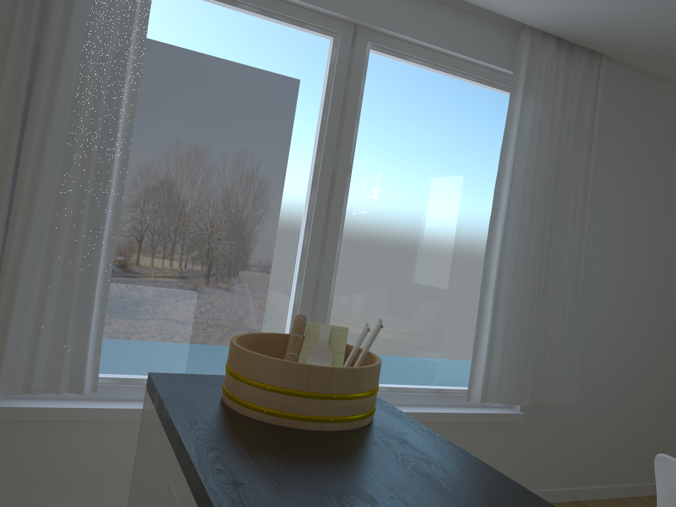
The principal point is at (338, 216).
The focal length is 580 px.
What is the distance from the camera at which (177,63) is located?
2.63 m

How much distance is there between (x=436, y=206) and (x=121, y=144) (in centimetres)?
167

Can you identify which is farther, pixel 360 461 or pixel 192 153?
pixel 192 153

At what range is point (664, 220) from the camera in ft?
12.8

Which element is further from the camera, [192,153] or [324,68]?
[324,68]

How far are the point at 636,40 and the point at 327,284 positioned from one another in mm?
2169

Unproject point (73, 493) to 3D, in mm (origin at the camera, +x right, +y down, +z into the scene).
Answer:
(-1086, 1137, 2400)

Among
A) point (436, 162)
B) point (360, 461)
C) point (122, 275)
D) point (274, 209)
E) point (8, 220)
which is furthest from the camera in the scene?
point (436, 162)

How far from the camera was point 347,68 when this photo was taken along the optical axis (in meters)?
3.01

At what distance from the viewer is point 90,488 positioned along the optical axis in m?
2.43

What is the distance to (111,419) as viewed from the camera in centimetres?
241

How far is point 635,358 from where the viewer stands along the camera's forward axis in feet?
12.5

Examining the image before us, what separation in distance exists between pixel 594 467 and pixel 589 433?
22 cm

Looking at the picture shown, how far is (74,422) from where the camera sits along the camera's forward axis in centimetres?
240

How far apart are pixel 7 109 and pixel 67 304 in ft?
2.54

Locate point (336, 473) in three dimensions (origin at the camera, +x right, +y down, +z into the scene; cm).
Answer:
(0, 46, 104)

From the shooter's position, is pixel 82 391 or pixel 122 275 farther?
pixel 122 275

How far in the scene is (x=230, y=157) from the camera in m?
2.74

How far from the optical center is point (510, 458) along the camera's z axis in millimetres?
3379

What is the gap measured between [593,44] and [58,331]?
314 centimetres

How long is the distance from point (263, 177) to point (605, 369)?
252 cm

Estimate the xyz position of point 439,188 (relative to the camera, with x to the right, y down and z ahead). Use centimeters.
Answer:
(57, -16, 324)

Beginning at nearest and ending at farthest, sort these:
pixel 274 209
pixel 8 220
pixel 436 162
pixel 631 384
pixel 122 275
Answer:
pixel 8 220 < pixel 122 275 < pixel 274 209 < pixel 436 162 < pixel 631 384
